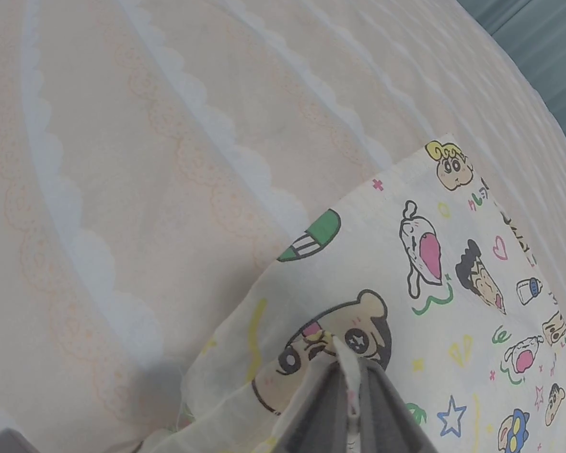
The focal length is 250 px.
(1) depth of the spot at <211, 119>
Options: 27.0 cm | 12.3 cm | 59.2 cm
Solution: 12.3 cm
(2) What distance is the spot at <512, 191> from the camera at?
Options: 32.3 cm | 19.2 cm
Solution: 19.2 cm
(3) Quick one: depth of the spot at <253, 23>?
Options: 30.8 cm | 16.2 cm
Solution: 16.2 cm
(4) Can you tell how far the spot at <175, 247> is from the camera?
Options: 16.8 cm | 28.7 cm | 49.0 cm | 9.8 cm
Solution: 9.8 cm
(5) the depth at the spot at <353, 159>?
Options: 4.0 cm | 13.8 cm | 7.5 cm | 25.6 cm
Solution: 13.8 cm
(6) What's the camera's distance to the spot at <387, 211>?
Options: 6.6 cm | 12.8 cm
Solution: 12.8 cm
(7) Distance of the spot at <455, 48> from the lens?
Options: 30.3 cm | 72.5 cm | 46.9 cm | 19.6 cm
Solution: 30.3 cm
